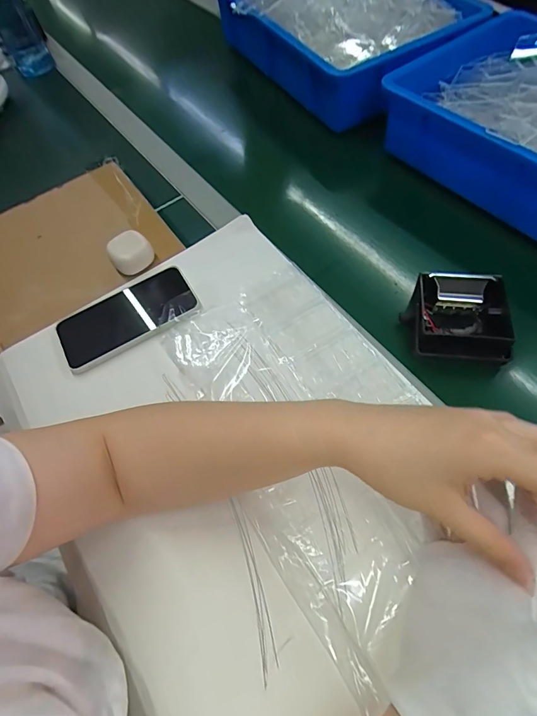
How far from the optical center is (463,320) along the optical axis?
453 millimetres

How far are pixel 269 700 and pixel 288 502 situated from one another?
138 millimetres

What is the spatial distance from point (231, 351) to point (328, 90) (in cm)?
42.5

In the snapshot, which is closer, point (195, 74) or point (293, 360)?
point (293, 360)

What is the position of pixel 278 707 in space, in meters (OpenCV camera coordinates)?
(0.007, 0.251, 0.292)

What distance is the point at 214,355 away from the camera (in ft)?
1.36

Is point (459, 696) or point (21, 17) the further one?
point (21, 17)

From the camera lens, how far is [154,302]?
1.640 feet

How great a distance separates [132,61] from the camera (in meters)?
1.59

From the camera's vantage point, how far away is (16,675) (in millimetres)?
215

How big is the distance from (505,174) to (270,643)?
0.54 m

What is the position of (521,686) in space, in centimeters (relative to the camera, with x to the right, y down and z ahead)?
(12.3, 16.0, 19.8)

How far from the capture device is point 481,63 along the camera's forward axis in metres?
0.60

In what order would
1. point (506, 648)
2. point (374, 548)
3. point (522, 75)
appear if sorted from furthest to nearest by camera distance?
1. point (522, 75)
2. point (374, 548)
3. point (506, 648)

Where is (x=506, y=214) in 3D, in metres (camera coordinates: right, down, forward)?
(0.295, -0.178, 0.504)

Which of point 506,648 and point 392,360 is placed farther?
point 392,360

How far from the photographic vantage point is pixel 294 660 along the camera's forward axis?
0.30 metres

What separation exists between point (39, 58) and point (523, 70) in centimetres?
108.9

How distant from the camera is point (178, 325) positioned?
1.450 feet

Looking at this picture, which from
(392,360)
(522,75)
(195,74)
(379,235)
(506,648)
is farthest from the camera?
(195,74)

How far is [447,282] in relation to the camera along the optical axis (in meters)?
0.44

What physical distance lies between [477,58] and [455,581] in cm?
70.2

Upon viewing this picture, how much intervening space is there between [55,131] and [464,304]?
3.132 feet
